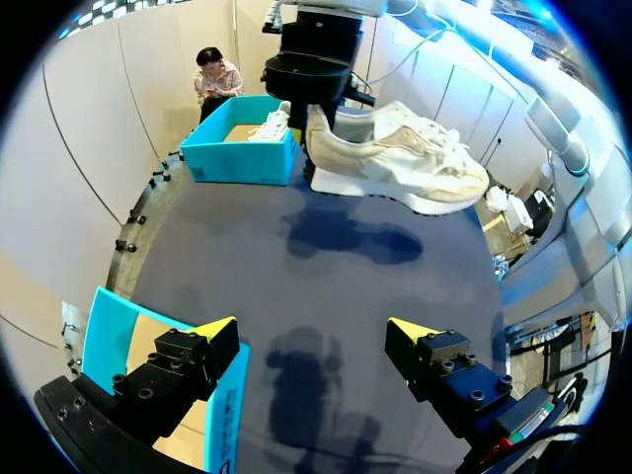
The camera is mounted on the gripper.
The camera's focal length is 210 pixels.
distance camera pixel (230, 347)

0.09 metres

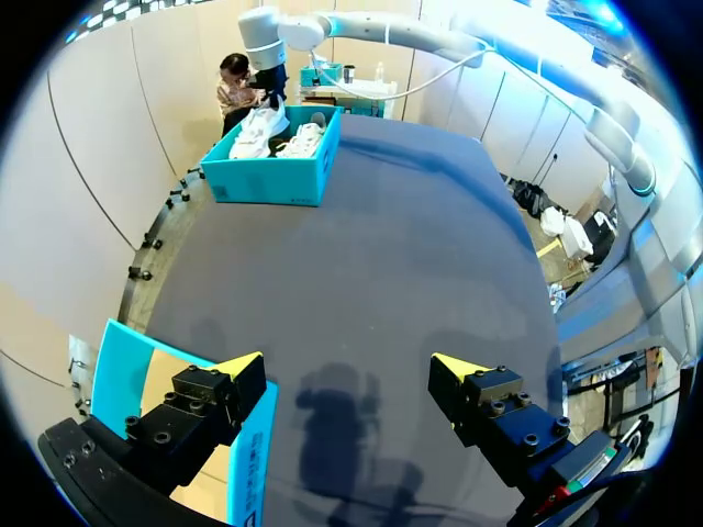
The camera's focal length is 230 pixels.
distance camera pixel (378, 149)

0.72 metres

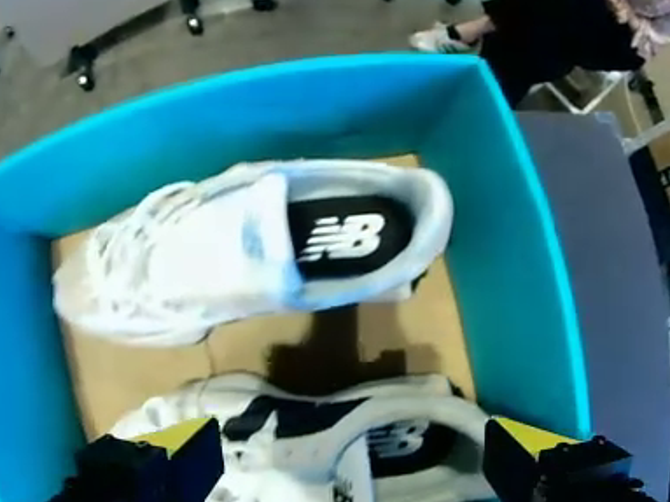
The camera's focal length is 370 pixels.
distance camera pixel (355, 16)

1.33 metres

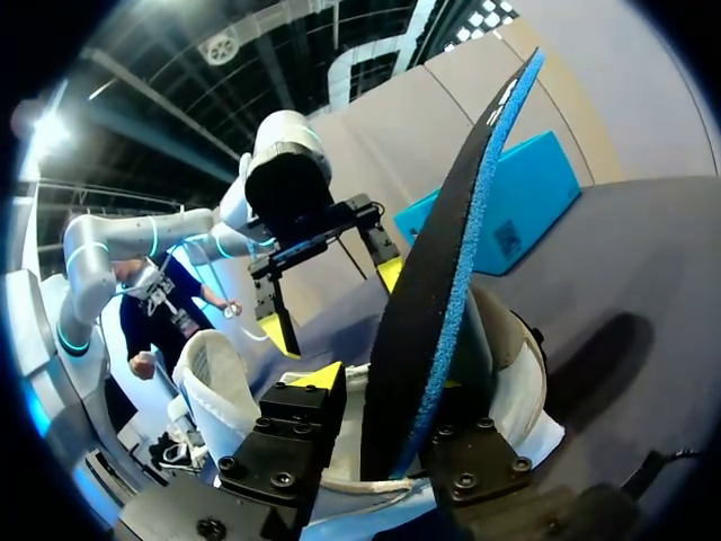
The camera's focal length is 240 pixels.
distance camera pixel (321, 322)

0.73 metres

